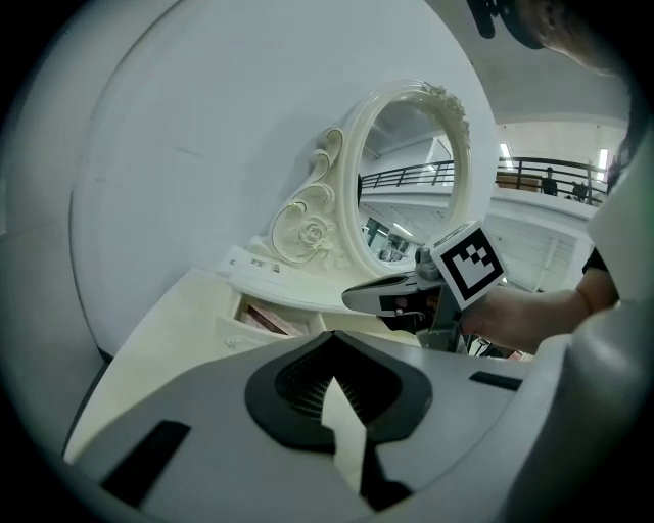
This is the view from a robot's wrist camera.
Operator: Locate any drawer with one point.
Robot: column 269, row 318
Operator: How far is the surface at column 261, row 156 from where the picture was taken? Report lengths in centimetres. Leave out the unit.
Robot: 28.0
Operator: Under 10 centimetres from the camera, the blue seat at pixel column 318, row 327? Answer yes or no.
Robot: not visible
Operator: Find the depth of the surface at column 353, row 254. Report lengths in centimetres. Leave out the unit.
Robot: 39.4
